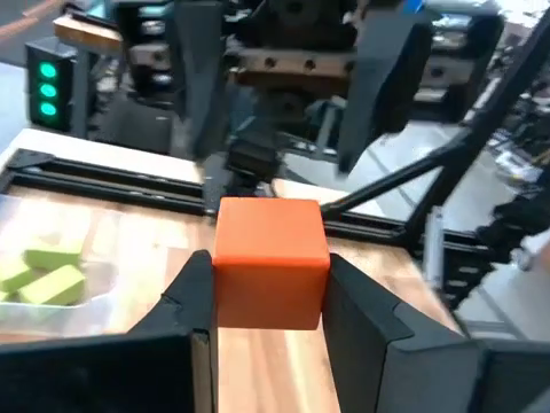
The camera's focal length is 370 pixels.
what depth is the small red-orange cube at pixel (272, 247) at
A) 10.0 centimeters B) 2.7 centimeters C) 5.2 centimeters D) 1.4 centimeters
A) 10.0 centimeters
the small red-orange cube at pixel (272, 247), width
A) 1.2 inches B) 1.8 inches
A) 1.2 inches
